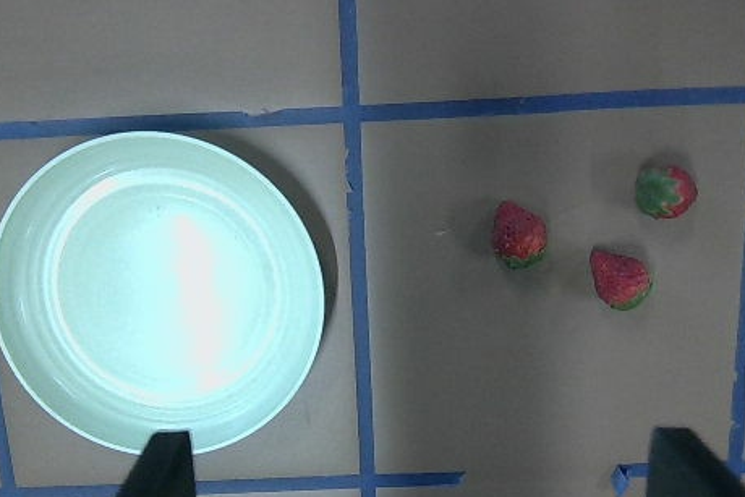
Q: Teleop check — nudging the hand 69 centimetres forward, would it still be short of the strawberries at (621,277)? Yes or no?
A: No
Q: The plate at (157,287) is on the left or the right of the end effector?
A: Left
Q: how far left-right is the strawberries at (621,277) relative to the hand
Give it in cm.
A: 13.0 centimetres right
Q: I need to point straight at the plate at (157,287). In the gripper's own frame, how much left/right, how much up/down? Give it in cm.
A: 14.4 centimetres left; 3.5 centimetres down
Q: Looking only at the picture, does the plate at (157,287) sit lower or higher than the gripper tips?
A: Higher
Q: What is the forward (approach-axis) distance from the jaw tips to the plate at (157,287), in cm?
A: 29.7 centimetres
